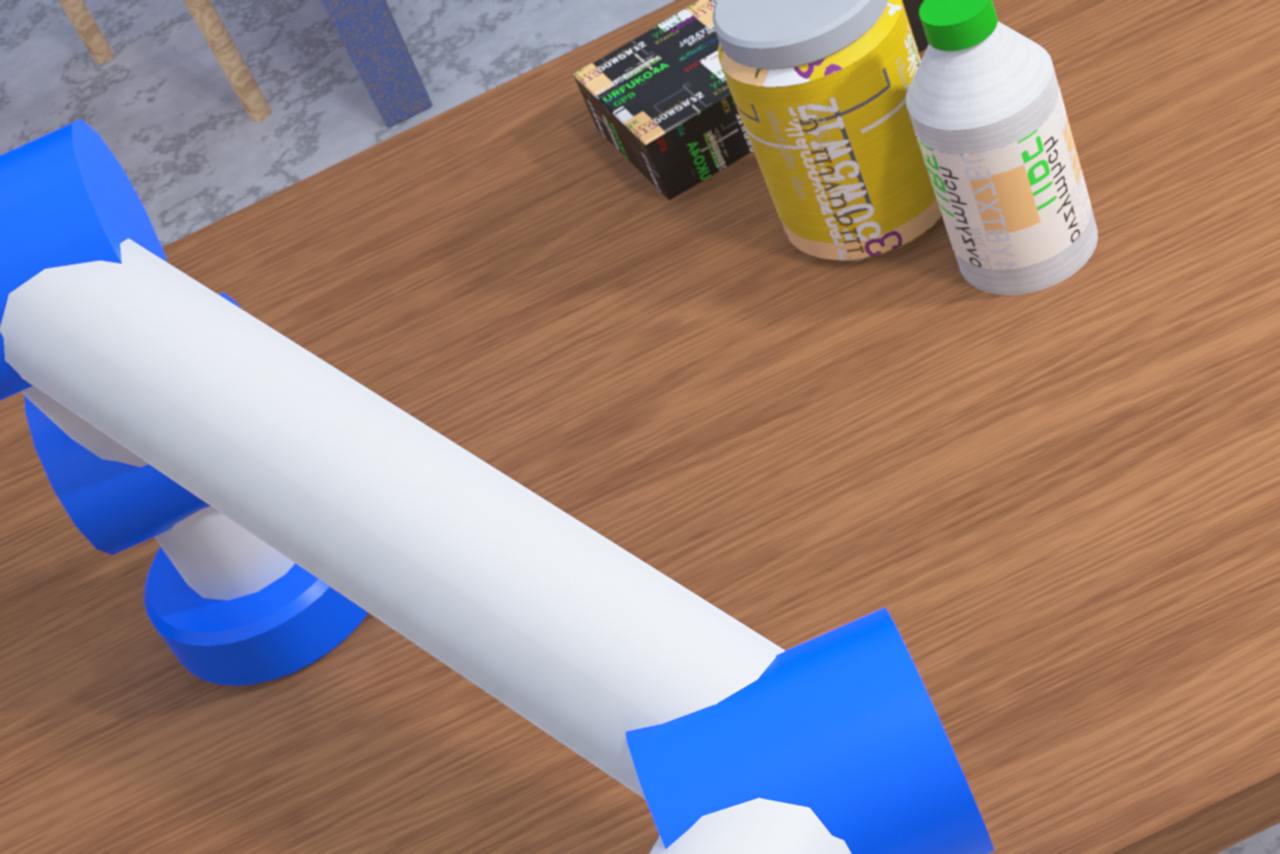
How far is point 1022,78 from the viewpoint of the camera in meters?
0.917

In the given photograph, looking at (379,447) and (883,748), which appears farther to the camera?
(379,447)

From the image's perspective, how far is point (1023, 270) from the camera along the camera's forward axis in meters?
0.967

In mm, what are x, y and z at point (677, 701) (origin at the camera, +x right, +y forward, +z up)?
(11, 670, -83)

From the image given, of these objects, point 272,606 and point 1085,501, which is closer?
point 1085,501

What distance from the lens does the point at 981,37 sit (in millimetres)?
910

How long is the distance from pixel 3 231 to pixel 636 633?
27.1cm

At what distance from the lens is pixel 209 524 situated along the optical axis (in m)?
0.927

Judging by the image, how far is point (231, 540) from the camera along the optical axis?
3.069ft

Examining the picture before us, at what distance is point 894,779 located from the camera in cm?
64.3

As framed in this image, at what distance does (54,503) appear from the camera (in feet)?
3.658

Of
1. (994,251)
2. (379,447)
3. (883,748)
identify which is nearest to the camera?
(883,748)

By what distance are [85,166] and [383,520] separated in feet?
0.595

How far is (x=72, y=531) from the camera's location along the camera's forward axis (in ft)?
3.585

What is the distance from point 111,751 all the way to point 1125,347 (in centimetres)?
46.9

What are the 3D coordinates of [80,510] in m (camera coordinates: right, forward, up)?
(-0.226, 0.897, -0.034)

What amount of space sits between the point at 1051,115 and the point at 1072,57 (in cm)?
17.4
